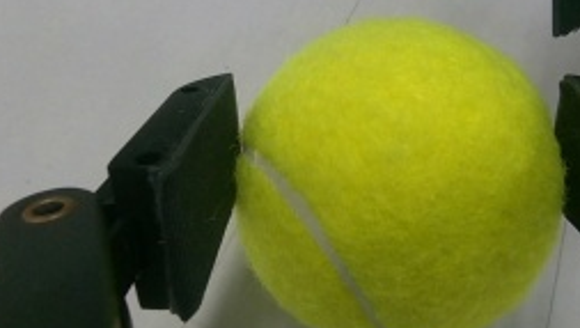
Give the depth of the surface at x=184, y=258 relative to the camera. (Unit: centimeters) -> The camera is 8.1cm from the surface at x=184, y=258.
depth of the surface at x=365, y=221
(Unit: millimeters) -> Approximately 67mm.
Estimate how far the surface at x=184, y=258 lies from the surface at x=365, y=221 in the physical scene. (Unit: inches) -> Around 1.2in.
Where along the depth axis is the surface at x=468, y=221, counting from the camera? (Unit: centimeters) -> I'd estimate 6.7cm.
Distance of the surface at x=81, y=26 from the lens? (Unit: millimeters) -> 161mm or so.
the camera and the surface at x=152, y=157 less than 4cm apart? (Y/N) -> N.
